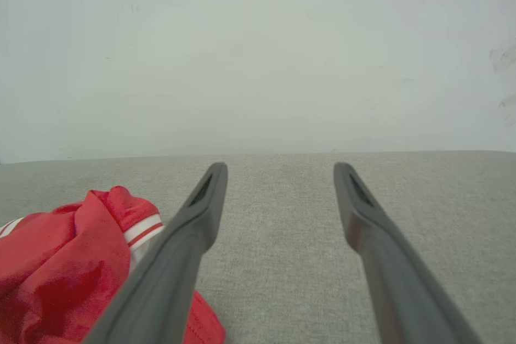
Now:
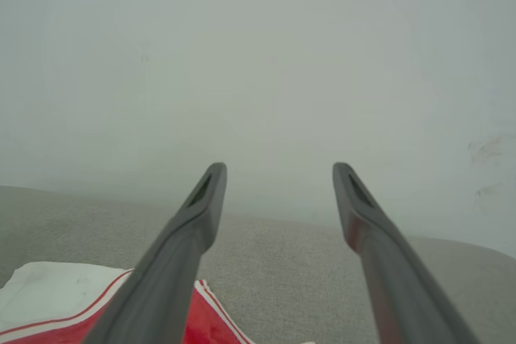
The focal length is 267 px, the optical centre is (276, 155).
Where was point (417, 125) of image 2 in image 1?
[433, 39]
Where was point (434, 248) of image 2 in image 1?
[462, 157]
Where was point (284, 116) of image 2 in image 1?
[292, 49]
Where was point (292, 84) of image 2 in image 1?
[296, 12]
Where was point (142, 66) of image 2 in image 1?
[136, 18]
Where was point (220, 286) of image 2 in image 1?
[256, 208]
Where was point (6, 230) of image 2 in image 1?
[38, 193]
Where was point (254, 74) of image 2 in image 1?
[255, 8]
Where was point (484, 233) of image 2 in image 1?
[509, 146]
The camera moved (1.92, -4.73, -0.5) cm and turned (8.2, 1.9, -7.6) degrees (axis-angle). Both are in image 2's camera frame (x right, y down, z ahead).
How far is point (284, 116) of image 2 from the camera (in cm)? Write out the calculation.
Same point in image 1: (292, 49)
Lens distortion: small
Without the rotation = (292, 49) rotated by (-8.2, -1.9, 7.6) degrees = (293, 93)
Shift in y = 93 - 116 = -23 px
Pixels from centre = 93 - 155 = -62 px
Depth = (focal length × move down - pixels from centre × move ahead) / shift = (267 × (-4.73) - (-62) × (-0.5)) / (-23) = (-1262.91 - 31) / (-23) = -1293.91 / (-23) = 56.3 cm
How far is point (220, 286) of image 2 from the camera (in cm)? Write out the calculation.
Same point in image 1: (256, 208)
Lens distortion: small
Without the rotation = (256, 208) rotated by (-8.2, -1.9, 7.6) degrees = (236, 245)
Shift in y = 245 - 286 = -41 px
Pixels from centre = 245 - 155 = 90 px
Depth = (focal length × move down - pixels from centre × move ahead) / shift = (267 × (-4.73) - 90 × (-0.5)) / (-41) = (-1262.91 - (-45)) / (-41) = -1217.91 / (-41) = 29.7 cm
